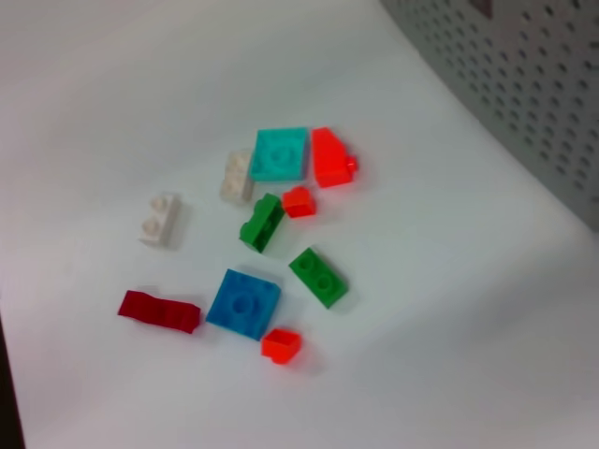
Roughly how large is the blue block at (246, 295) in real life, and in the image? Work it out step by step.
Real size ≈ 3.0 cm
Endpoints: (234, 330), (254, 277)
Apparent size = √((254 − 234)² + (330 − 277)²) = 57 px
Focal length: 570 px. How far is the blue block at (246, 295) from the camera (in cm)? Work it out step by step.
Distance from the camera = focal length × real size ÷ apparent size = 570 × 3.0 ÷ 57 = 30.0 cm
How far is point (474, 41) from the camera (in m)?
0.255
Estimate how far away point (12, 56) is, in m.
0.464
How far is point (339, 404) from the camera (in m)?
0.279
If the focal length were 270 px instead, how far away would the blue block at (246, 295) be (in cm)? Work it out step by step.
Distance from the camera = focal length × real size ÷ apparent size = 270 × 3.0 ÷ 57 = 14.2 cm
